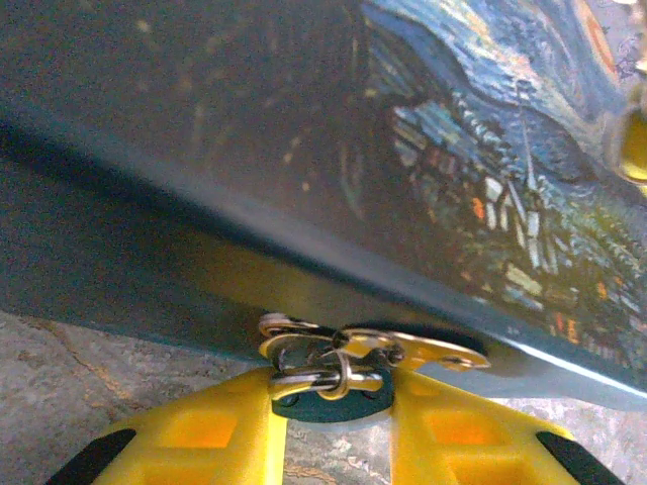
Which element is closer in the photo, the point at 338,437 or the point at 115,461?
the point at 115,461

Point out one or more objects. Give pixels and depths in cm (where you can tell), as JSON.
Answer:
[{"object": "padlock", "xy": [326, 406], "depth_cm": 8.5}, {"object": "metal hasp", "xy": [425, 351], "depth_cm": 7.3}, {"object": "starry-night tin", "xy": [485, 182]}]

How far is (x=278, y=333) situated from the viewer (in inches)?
2.83

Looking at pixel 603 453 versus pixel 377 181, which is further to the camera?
pixel 603 453

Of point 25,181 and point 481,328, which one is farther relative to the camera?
point 481,328

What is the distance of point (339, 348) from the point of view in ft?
0.239

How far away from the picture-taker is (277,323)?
0.228 ft

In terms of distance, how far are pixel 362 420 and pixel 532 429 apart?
35 mm

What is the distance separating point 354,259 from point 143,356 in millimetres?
62

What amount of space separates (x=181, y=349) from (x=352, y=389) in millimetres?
40

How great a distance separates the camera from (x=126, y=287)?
6.1 centimetres

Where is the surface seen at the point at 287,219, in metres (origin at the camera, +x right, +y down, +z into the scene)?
(-0.004, -0.003, 0.048)

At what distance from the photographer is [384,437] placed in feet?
0.414

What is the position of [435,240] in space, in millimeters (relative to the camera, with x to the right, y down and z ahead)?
(19, 0, 65)

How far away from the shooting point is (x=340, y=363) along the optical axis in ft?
0.258

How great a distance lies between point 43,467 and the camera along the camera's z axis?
74 mm

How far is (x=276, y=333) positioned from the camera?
72 millimetres
